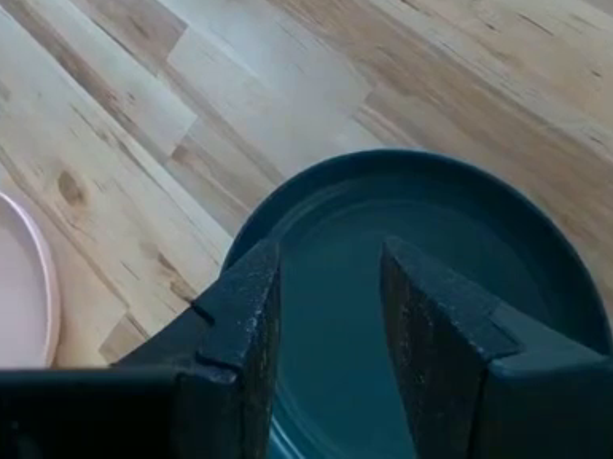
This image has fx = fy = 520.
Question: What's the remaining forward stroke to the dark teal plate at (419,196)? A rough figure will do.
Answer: roughly 16 centimeters

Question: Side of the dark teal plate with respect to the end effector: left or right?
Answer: right

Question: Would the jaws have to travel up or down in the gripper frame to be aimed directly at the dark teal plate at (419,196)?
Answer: down

